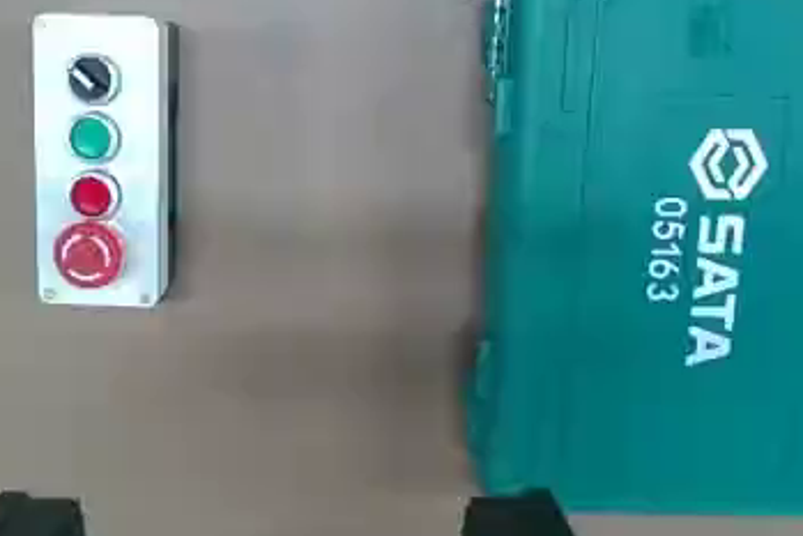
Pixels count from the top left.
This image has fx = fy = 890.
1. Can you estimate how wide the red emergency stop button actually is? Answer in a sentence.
The red emergency stop button is approximately 3.9 centimetres in width.
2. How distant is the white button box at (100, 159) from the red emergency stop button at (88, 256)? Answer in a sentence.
Between the red emergency stop button and the white button box, the distance is 5.6 centimetres.
